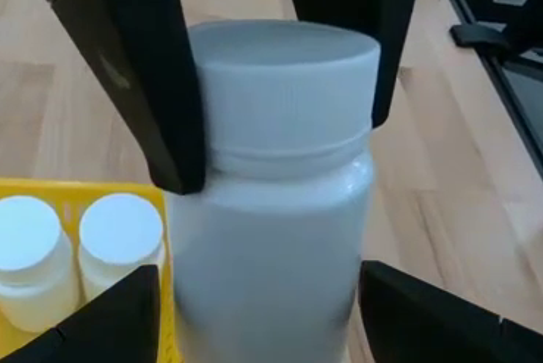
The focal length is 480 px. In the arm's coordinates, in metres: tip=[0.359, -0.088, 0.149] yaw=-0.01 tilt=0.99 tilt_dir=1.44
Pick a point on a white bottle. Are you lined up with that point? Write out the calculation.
White bottle: at (264, 232)
Spot straight below the gripper: (256, 277)
Gap right in the image ≈ -0.008 m
Gap up in the image ≈ -0.009 m (as if seen from straight overhead; perspective puts the point's pixel above the landing spot)
Image right, in the arm's axes = (cos(yaw), sin(yaw)) = (cos(-0.01), sin(-0.01)) = (1.000, -0.010)
Image up, in the arm's axes = (-sin(yaw), cos(yaw)) = (0.010, 1.000)
Move = gap right * image right + gap up * image up = -0.008 * (1.000, -0.010) + (-0.009) * (0.010, 1.000) = (-0.008, -0.009) m
New position = tip + move = (0.359, -0.088) + (-0.008, -0.009) = (0.351, -0.097) m
Length of the move = sqrt((-0.008)^2 + (-0.009)^2) = 0.012 m
Lined up (within 0.02 m)? 0.012 < 0.02, so yes
